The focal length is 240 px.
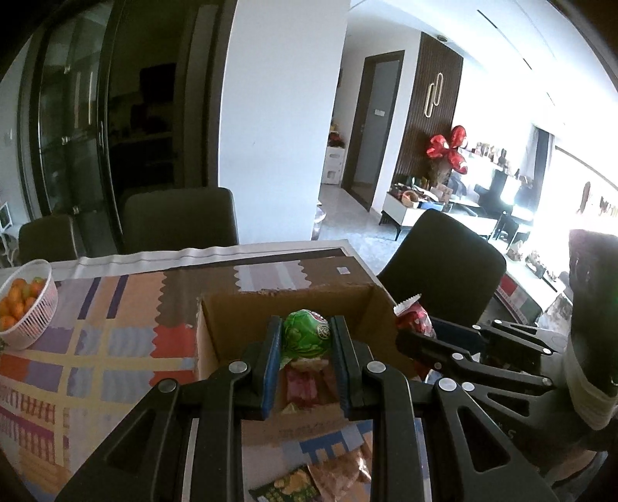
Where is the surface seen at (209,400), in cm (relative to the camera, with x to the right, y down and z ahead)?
(-3.1, 4.5, 6.3)

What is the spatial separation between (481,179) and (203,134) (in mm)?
3574

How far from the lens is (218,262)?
0.550 meters

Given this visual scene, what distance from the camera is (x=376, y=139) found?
9.435 feet

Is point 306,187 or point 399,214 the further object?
point 399,214

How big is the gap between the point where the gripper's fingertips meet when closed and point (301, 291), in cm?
15.7

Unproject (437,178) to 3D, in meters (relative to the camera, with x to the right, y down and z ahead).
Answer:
(1.505, -0.958, 2.304)

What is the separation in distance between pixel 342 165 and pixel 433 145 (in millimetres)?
1609

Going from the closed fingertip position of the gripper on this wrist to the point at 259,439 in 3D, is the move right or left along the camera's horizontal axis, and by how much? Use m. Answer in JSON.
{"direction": "left", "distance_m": 0.053}

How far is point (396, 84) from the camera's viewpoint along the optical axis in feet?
6.385

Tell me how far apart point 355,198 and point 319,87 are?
233.3 cm

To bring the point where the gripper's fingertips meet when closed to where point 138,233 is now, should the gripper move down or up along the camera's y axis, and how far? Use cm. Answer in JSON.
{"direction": "up", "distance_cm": 12.5}

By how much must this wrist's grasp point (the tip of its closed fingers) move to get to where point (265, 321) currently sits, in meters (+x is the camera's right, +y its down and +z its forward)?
(-0.053, 0.043, 0.170)

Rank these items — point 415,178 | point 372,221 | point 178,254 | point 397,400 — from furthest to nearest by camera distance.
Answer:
1. point 372,221
2. point 415,178
3. point 178,254
4. point 397,400

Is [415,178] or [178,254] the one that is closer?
[178,254]

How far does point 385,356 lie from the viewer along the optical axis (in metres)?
0.298

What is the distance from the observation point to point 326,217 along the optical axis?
2.596 metres

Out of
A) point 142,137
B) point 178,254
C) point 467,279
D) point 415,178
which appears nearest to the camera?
point 178,254

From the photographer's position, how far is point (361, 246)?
7.202 ft

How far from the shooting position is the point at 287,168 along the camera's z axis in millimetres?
1274

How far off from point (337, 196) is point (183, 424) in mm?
3331

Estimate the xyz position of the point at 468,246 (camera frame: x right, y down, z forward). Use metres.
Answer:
(0.519, -0.051, 0.629)

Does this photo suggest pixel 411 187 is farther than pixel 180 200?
Yes

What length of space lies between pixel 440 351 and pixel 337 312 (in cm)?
21.2

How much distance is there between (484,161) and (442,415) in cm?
354.8

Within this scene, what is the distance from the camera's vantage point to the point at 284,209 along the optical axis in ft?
4.689

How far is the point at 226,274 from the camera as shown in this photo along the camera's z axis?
1.700 ft
